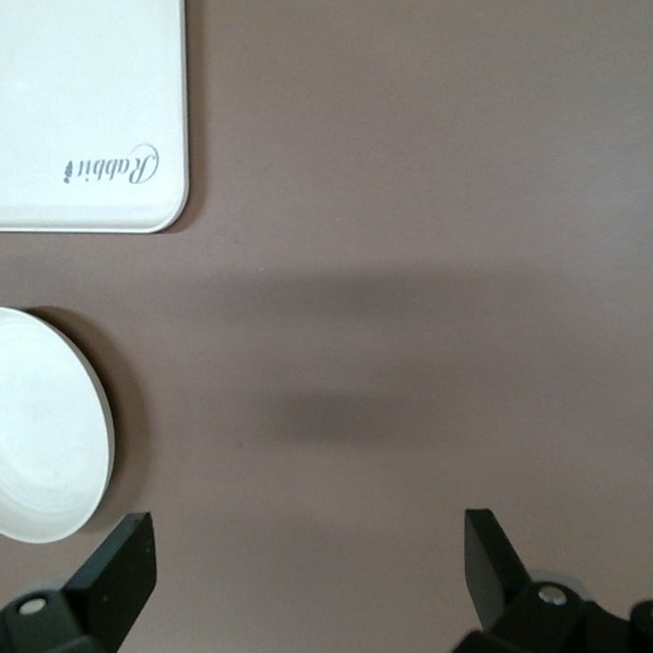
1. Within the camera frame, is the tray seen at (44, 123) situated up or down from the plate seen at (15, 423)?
up
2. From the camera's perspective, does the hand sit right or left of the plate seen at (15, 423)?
right
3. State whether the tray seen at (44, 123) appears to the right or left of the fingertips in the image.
left
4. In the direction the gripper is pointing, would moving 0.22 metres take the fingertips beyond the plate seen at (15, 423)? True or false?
false
